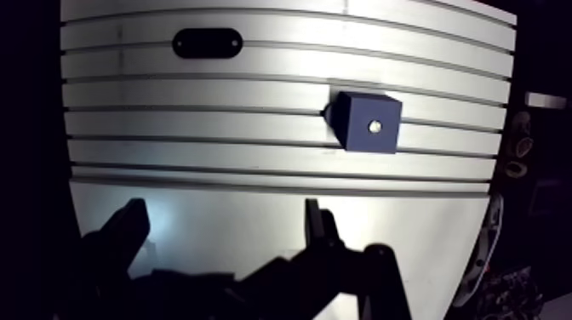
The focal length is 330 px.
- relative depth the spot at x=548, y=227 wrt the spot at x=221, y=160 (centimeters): 126.6
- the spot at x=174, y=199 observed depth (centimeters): 51.8
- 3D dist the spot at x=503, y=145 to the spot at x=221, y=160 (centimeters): 164.9
